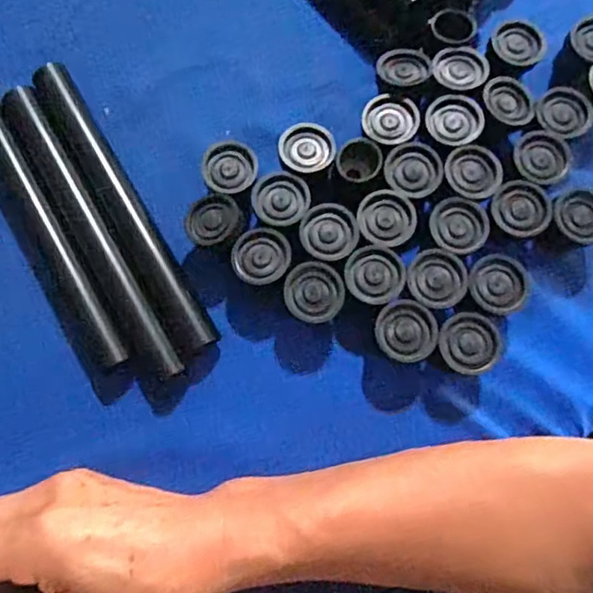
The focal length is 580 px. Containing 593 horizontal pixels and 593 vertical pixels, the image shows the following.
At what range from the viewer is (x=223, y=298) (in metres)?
0.365

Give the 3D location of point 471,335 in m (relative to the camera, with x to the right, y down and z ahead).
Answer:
(0.101, 0.022, 0.346)

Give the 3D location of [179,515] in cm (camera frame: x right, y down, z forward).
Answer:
(-5.7, 10.5, 28.6)

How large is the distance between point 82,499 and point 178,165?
0.220 meters

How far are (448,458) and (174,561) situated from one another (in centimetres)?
14.4

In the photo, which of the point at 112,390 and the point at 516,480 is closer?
the point at 516,480

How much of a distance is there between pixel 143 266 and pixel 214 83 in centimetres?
15.1

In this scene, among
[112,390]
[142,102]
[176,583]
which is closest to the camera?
[176,583]

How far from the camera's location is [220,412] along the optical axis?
36.5cm

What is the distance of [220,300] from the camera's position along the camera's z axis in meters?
0.365

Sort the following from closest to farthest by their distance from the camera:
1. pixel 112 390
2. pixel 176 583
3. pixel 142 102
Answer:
pixel 176 583 → pixel 112 390 → pixel 142 102

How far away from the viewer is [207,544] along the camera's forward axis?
0.282 meters

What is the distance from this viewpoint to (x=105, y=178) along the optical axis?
368 mm

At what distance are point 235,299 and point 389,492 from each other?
14.4 cm

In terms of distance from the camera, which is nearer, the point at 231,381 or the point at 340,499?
the point at 340,499

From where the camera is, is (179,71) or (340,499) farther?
(179,71)

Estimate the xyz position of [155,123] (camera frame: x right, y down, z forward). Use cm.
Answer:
(-9.9, -12.2, 39.8)

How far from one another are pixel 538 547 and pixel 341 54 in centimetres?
32.4

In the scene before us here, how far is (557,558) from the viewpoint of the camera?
0.947 ft

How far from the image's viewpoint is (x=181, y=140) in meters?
0.398

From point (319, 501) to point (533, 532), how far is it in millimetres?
101

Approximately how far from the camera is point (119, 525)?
26.8 centimetres

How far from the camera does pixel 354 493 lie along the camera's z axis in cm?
29.9
